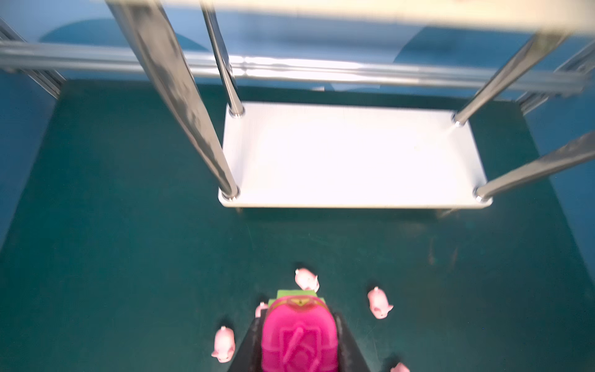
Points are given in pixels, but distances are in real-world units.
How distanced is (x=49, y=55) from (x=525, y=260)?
1008 mm

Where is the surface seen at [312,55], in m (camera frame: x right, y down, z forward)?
(0.042, -0.298, 0.444)

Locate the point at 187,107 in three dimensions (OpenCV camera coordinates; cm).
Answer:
(-8.4, -7.2, 16.5)

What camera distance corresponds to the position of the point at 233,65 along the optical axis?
1.362 ft

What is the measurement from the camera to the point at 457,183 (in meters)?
0.392

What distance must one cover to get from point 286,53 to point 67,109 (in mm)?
481

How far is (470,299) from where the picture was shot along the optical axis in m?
0.398

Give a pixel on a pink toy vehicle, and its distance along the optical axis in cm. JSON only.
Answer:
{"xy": [299, 344], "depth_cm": 6.6}

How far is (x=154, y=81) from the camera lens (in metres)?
0.136

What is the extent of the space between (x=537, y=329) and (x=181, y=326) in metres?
0.653

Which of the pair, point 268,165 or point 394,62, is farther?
point 394,62

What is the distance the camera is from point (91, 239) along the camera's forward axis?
376 mm

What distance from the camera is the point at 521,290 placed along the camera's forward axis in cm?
41.1

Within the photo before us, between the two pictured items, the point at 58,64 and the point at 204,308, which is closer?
the point at 204,308

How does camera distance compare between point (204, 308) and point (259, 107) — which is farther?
point (259, 107)

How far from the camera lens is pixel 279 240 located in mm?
401

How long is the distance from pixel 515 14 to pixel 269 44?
41.5 cm

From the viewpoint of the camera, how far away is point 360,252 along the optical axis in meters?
0.407
